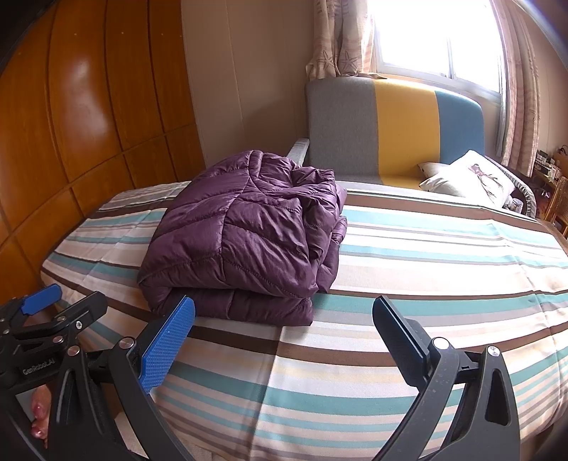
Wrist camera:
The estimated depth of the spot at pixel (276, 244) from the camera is 21.0 centimetres.
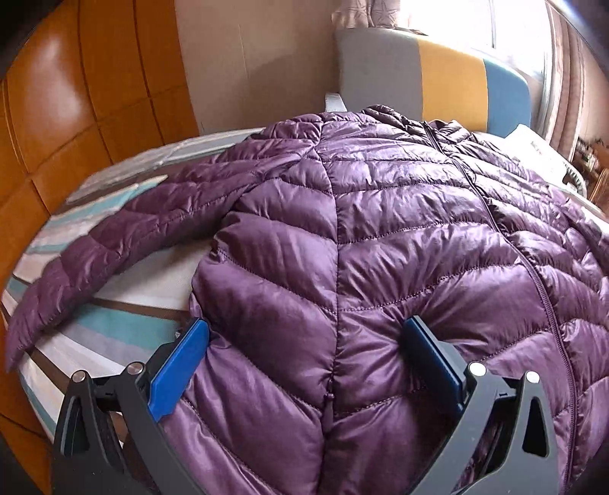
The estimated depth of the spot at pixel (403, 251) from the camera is 12.6 centimetres.
